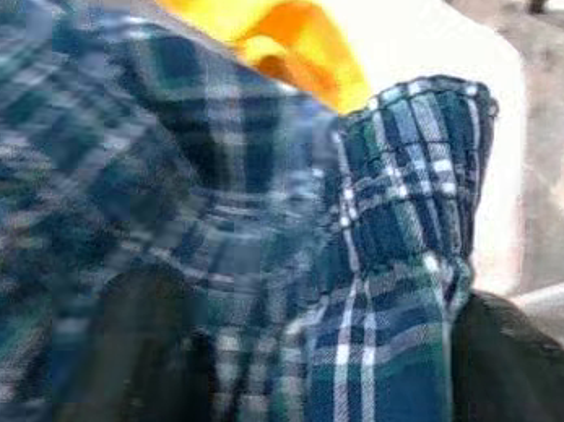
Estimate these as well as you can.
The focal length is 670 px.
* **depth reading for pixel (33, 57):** 5.2 in
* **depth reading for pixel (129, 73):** 5.3 in
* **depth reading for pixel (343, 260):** 3.9 in
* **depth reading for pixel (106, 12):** 5.5 in
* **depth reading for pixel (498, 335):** 3.1 in
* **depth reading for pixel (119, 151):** 5.0 in
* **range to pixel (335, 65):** 8.3 in
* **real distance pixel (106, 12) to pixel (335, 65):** 3.5 in
